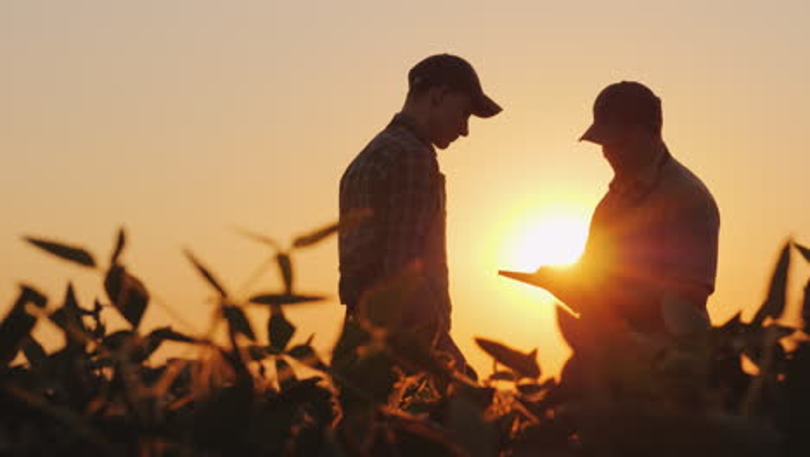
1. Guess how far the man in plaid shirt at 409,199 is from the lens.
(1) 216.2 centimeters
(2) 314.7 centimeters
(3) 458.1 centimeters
(3) 458.1 centimeters
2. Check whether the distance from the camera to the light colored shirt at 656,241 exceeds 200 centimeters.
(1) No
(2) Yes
(2) Yes
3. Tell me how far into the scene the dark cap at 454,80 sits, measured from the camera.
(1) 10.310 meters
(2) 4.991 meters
(2) 4.991 meters
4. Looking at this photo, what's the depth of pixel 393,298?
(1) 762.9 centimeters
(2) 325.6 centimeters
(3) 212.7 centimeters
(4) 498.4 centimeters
(3) 212.7 centimeters
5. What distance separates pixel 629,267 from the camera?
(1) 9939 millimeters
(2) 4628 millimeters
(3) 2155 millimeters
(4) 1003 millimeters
(2) 4628 millimeters
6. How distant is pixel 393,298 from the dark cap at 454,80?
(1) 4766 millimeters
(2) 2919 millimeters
(2) 2919 millimeters
